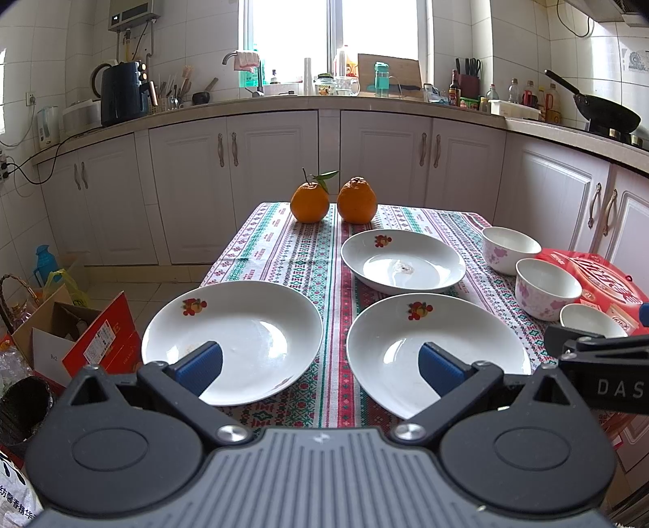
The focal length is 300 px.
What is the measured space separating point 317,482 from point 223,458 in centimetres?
2.0

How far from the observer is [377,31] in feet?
4.357

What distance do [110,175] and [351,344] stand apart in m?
1.466

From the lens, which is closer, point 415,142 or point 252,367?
point 252,367

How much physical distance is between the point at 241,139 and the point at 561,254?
1.163 meters

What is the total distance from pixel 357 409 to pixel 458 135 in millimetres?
1239

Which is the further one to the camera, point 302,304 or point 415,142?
point 415,142

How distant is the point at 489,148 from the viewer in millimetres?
1115

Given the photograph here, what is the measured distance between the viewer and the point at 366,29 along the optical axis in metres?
1.327

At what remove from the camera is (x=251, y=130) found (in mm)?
1102

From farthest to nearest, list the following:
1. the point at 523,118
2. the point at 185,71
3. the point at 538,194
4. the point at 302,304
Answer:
the point at 185,71 > the point at 523,118 > the point at 538,194 > the point at 302,304

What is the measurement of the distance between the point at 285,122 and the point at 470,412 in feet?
3.984

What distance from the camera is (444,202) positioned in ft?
4.128

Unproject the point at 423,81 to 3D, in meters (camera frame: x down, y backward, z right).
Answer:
(-1.105, -1.423, 0.585)

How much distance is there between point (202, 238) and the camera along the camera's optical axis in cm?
133.6

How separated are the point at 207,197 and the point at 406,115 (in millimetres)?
914

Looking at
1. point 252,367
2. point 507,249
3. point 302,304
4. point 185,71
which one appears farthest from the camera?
point 185,71

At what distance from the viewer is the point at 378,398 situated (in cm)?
21.8

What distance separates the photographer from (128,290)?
4.502ft

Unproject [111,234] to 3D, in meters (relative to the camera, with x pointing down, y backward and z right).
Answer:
(-0.203, -1.303, -1.106)

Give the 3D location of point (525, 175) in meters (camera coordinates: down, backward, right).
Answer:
(-0.400, -0.989, 0.837)

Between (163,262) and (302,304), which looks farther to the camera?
(163,262)

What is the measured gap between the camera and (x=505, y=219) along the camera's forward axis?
1192mm
